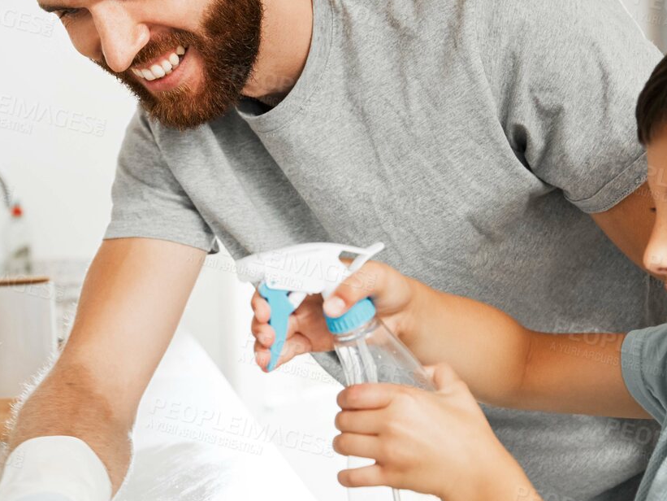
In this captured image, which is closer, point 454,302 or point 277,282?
point 277,282

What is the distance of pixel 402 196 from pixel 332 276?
379 mm

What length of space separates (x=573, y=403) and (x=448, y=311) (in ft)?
0.50

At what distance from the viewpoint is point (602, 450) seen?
1159 mm

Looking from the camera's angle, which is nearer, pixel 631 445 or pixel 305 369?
pixel 631 445

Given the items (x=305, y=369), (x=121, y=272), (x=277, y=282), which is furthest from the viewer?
(x=305, y=369)

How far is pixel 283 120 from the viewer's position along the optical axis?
1.09 m

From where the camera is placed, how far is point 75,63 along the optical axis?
9.46ft

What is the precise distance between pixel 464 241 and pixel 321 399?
6.18ft

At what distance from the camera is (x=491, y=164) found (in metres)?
1.05

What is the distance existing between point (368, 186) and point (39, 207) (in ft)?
6.47

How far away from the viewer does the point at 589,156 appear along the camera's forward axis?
964mm

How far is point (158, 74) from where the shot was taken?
42.9 inches

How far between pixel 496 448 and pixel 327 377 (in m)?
2.21

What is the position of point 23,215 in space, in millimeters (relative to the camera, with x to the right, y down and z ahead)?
(-866, -97, 2857)

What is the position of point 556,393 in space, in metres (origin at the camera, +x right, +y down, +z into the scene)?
(0.22, 0.14, 1.01)

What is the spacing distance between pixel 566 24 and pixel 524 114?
0.09 metres

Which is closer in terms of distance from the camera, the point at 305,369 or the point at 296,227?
the point at 296,227

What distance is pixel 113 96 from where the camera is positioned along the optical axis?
2907mm

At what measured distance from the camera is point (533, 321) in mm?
1146

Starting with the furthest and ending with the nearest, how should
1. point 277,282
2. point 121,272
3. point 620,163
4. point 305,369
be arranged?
point 305,369 → point 121,272 → point 620,163 → point 277,282

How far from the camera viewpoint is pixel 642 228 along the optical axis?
3.20ft

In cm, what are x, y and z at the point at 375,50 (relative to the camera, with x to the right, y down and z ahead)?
(4, -21, 107)
